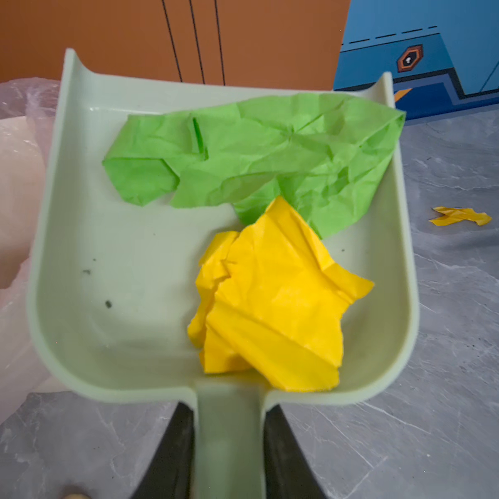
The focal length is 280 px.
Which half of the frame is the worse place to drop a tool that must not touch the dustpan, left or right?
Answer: Left.
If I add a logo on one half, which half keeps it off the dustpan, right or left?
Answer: Right.
